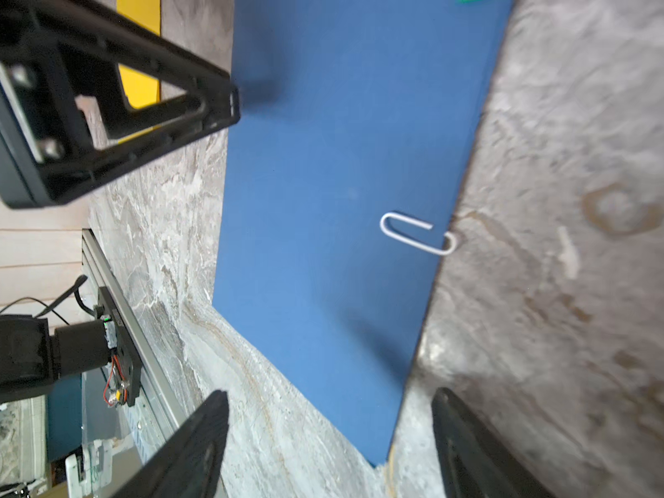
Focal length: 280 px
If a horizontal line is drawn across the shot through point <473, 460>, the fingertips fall above it.
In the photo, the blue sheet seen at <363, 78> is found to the right of the gripper.
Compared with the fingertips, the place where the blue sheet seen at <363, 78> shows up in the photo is higher.
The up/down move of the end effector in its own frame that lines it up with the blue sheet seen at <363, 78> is 9.4 cm up.
